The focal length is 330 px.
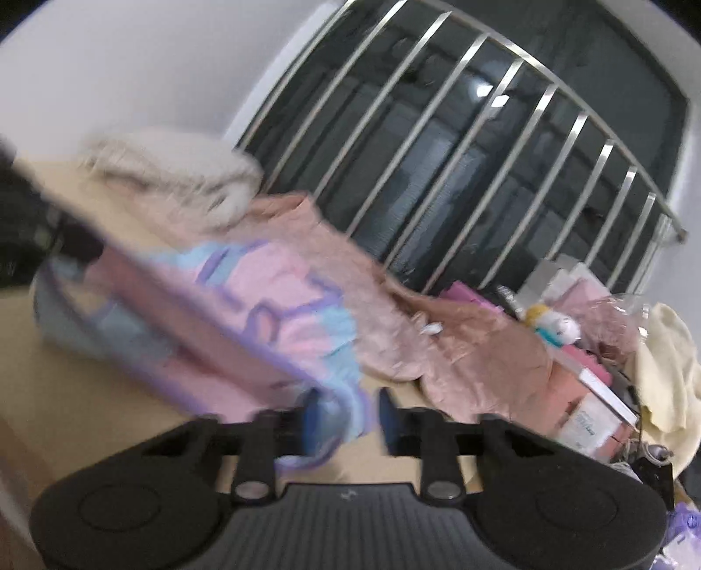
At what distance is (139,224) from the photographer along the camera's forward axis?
0.35 m

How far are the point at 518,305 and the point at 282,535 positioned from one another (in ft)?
2.63

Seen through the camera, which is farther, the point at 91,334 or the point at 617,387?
the point at 617,387

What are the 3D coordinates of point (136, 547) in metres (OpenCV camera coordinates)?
(-0.035, 0.037, 0.034)

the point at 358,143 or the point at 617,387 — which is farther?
the point at 358,143

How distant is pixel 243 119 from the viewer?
0.87 metres

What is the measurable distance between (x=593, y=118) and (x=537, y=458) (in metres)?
1.20

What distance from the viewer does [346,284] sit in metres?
0.66

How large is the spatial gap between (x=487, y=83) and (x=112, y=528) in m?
1.14

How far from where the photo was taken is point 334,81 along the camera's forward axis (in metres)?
0.74

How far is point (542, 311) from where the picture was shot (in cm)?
53.0

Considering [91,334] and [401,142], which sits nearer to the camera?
[91,334]

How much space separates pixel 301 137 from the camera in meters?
0.82

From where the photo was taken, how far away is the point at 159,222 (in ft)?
1.26

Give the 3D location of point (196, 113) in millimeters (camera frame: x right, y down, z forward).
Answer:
(-421, -559, 685)

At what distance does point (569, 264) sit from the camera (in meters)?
0.72

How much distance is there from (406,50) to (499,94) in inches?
12.34
